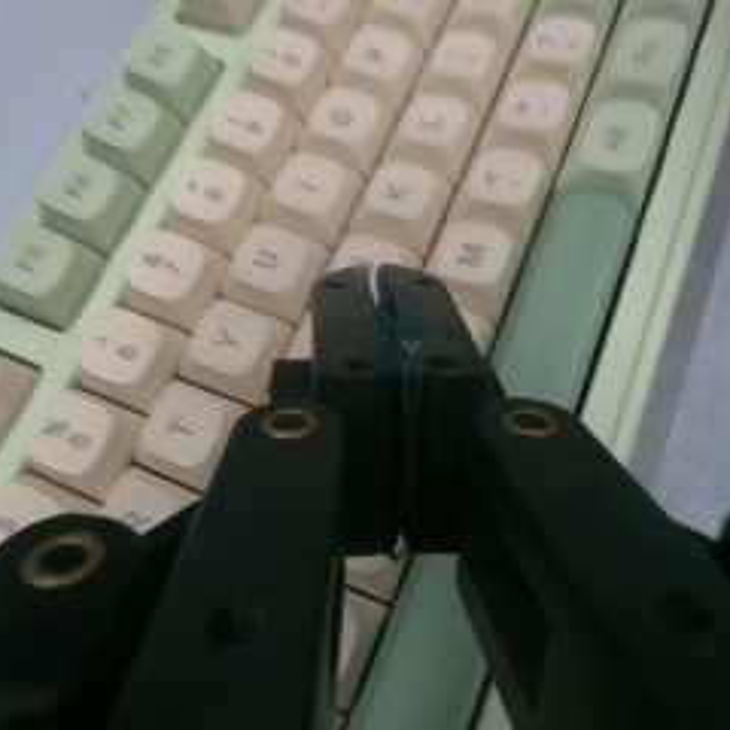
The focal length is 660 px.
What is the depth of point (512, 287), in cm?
13.2
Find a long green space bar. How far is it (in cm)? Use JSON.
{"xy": [558, 287], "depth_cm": 12.4}
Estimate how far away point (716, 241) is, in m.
0.152
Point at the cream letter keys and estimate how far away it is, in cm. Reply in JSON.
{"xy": [272, 272], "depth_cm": 13.3}
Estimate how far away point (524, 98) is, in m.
0.140
